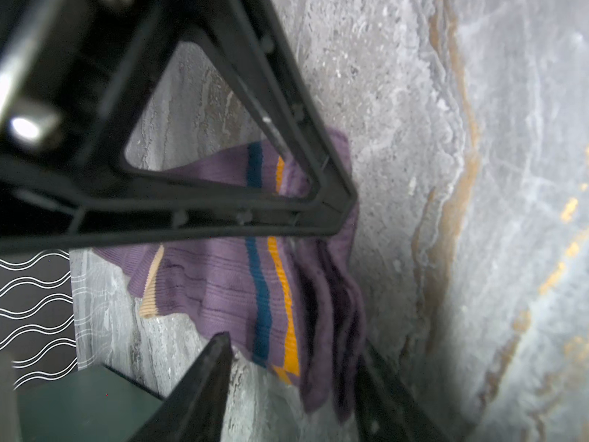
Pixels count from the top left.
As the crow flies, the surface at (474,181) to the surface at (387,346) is 0.059 meters.
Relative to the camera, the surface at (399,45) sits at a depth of 0.078 meters.
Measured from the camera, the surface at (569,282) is 0.062 meters away.
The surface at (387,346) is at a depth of 0.091 meters.
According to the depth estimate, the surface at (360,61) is 0.087 meters from the camera.
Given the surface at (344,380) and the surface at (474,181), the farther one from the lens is the surface at (344,380).
